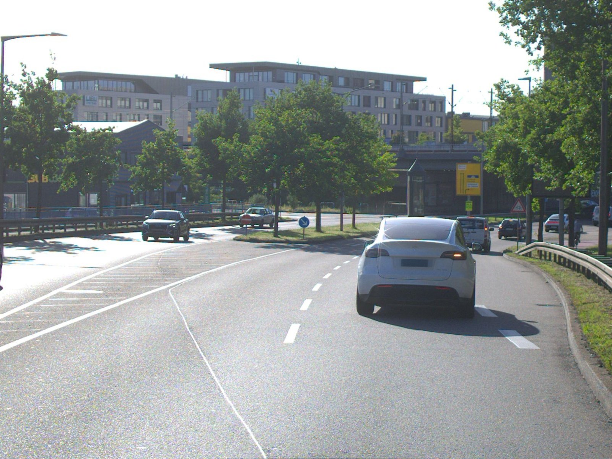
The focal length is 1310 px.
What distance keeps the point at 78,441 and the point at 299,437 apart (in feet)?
5.09

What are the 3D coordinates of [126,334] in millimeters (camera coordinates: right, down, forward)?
(-2351, 1362, 17202)

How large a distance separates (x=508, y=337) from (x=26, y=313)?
7298 millimetres

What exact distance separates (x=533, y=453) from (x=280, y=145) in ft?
205

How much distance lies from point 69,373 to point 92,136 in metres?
49.8

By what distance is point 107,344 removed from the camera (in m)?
15.9

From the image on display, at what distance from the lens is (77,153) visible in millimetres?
62482

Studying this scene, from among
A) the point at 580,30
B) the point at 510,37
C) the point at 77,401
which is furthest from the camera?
the point at 510,37

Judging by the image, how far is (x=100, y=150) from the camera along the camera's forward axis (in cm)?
7358

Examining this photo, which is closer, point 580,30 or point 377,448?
point 377,448

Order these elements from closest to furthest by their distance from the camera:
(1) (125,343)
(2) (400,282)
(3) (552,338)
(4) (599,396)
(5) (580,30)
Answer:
1. (4) (599,396)
2. (1) (125,343)
3. (3) (552,338)
4. (2) (400,282)
5. (5) (580,30)

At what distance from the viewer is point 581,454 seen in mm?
8959

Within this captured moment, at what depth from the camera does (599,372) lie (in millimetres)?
12692

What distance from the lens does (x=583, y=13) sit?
23842 mm

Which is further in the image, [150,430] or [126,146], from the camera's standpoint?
[126,146]

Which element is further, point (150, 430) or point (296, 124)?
point (296, 124)

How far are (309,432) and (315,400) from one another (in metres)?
1.75

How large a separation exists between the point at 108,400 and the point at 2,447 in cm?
248

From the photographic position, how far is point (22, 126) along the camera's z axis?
49.7 metres

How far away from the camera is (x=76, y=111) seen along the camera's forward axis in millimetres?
62177

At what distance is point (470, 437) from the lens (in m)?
9.54

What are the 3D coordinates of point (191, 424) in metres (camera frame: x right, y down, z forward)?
(-0.86, 1.46, 9.90)

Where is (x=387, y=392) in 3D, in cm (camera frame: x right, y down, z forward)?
(74, 147, 1192)
